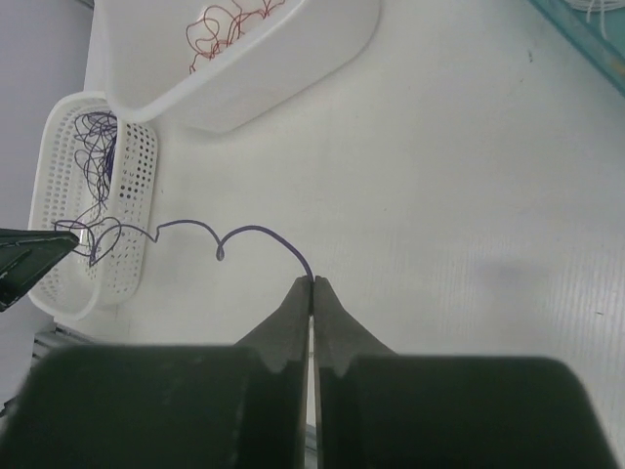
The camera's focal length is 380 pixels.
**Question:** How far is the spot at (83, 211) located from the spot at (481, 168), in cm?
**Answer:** about 70.0 cm

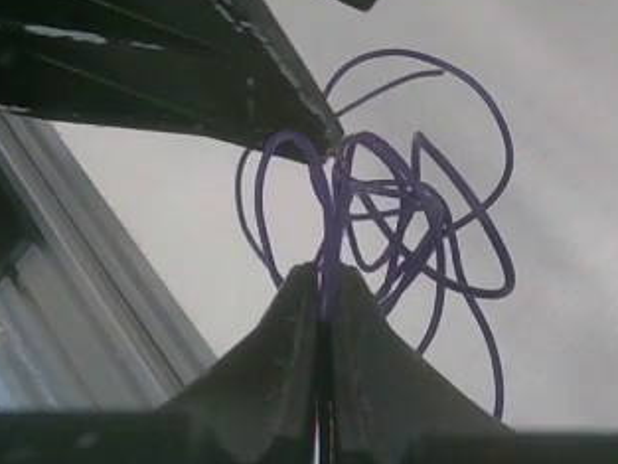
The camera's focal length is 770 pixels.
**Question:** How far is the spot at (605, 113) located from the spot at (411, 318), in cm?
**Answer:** about 13.4 cm

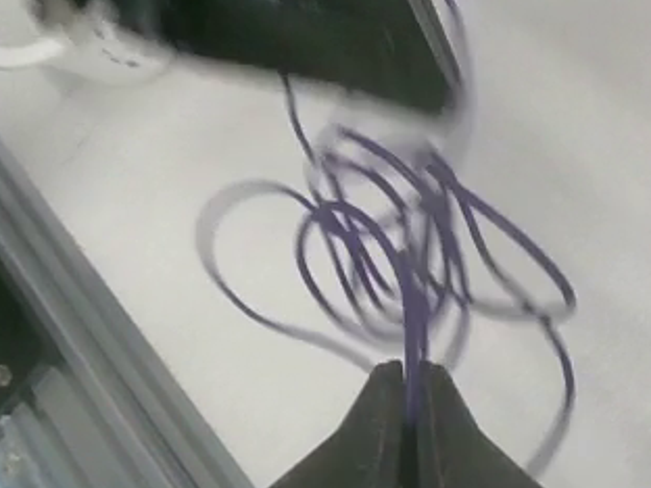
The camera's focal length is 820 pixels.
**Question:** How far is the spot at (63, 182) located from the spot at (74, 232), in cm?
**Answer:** about 3.7 cm

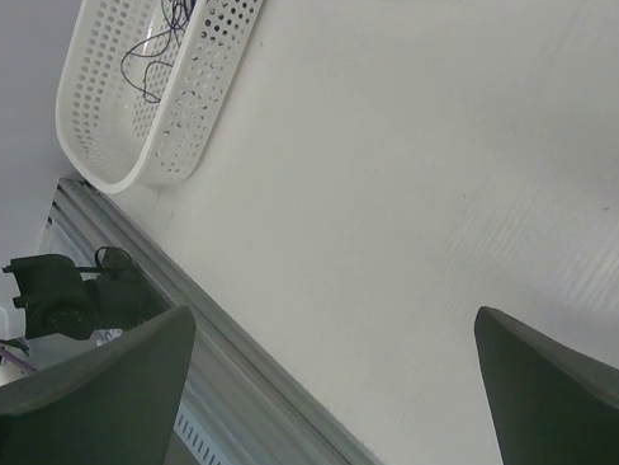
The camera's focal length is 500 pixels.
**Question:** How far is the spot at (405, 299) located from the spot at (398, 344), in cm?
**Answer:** about 3.8 cm

